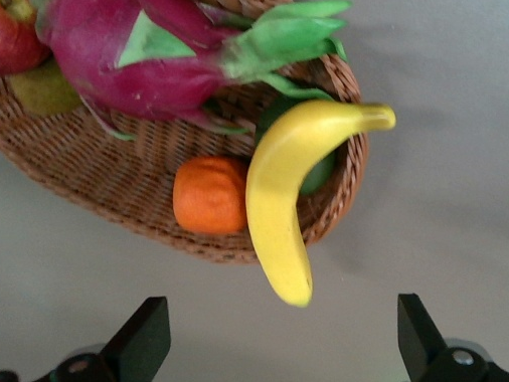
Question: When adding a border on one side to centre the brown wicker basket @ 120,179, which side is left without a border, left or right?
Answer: right

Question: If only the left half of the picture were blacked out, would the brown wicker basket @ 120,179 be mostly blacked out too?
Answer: yes

